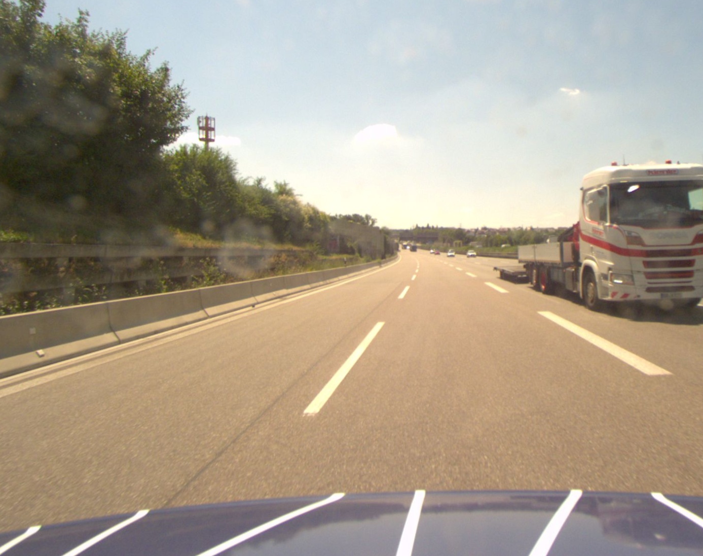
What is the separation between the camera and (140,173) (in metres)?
15.4

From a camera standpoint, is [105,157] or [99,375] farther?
[105,157]

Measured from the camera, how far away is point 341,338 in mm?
9588

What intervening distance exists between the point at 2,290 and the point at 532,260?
48.2ft

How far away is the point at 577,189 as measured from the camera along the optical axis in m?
11.7

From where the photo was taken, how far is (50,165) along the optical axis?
12373 mm

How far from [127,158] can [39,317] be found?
263 inches

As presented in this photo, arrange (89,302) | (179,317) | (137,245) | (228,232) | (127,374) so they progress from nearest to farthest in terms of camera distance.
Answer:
(127,374) < (89,302) < (179,317) < (137,245) < (228,232)

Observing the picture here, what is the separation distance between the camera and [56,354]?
8.34 meters

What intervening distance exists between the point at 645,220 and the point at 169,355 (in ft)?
40.2

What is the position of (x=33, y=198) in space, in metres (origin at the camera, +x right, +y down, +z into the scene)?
(-7.53, -1.98, 12.48)

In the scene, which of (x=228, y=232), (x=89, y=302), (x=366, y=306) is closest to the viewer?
(x=89, y=302)

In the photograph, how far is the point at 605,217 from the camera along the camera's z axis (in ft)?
43.0

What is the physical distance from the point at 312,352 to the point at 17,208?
8.27 meters

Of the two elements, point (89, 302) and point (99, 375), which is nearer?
point (99, 375)

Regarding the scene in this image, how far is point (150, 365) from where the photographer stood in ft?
27.1

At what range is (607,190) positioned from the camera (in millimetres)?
11303

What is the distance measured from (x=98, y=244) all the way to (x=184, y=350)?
4218 mm

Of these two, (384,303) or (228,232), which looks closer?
(384,303)

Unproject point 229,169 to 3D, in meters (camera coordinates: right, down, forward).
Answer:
(-5.24, -4.92, 21.74)

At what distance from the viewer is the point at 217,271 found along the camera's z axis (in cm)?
1482

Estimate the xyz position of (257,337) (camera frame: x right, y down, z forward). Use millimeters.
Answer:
(-1887, 1238, 10328)

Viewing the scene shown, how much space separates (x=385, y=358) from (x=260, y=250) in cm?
1473
